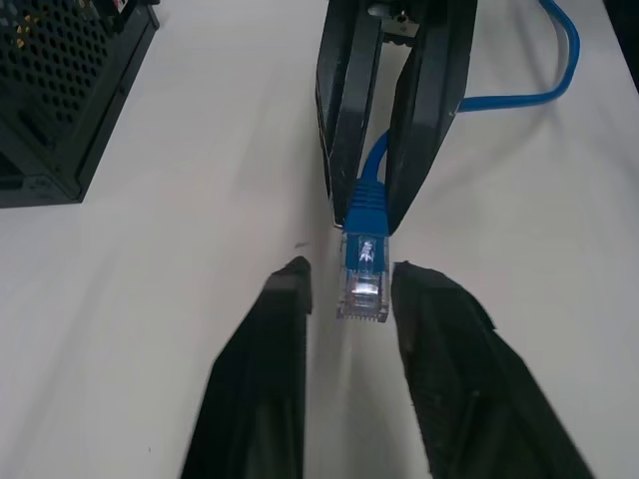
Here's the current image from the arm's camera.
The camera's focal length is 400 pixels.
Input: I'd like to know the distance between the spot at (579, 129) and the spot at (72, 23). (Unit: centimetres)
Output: 27 cm
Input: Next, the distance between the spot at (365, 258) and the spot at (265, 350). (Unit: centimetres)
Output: 4 cm
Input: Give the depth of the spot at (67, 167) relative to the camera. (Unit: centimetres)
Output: 20 cm
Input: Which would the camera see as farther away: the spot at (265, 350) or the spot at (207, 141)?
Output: the spot at (207, 141)
